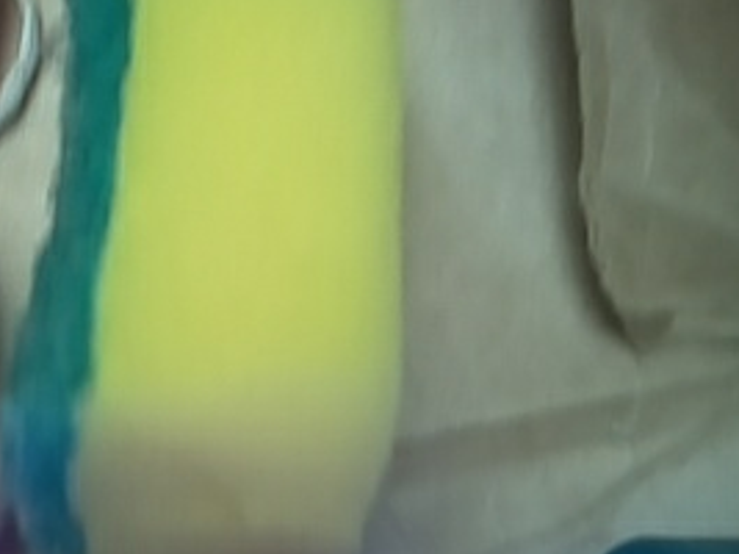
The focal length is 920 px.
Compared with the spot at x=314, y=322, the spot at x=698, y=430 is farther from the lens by 0.043 m.
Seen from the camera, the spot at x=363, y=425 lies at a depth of 0.065 m.
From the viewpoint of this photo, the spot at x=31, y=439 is 0.059 m away.
